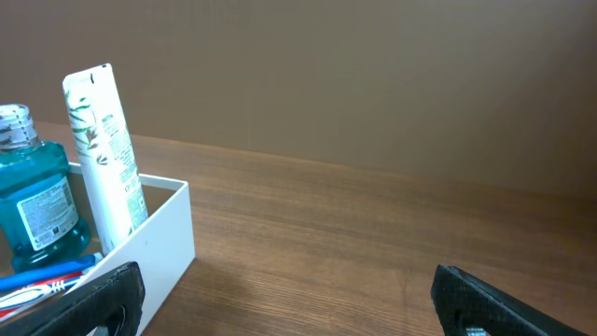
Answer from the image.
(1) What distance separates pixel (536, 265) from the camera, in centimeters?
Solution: That's 39.1 centimeters.
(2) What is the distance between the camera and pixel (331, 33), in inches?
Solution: I'd estimate 20.8 inches.
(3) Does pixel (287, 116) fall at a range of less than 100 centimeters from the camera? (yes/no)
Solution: Yes
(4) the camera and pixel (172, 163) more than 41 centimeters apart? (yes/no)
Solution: Yes
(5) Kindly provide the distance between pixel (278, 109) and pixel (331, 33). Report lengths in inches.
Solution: ~6.8 inches
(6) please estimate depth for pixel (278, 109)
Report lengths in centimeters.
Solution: Roughly 60.7 centimeters from the viewpoint.
